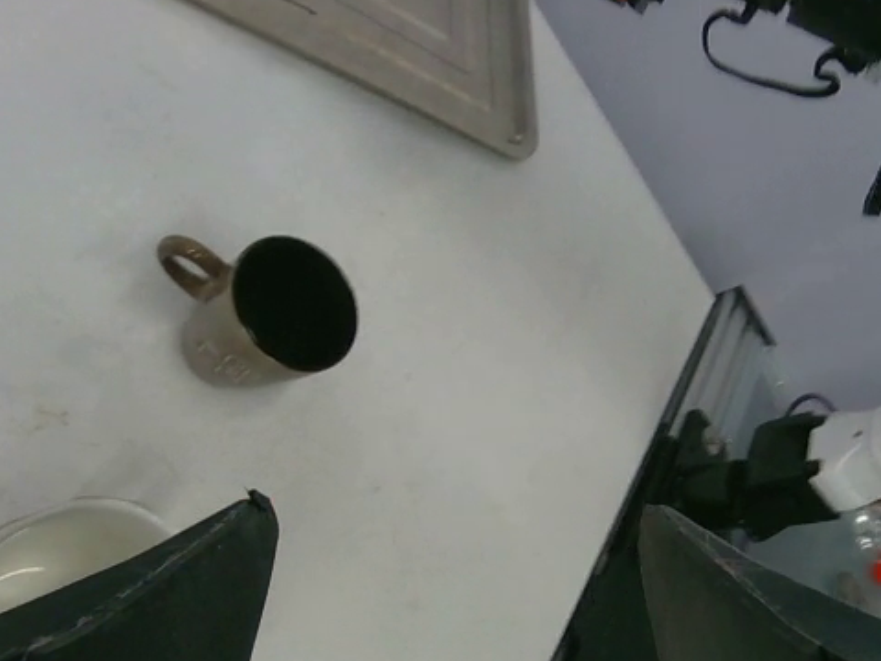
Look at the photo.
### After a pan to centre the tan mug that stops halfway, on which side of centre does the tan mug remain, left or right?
left

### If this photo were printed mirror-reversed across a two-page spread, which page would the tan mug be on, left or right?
right

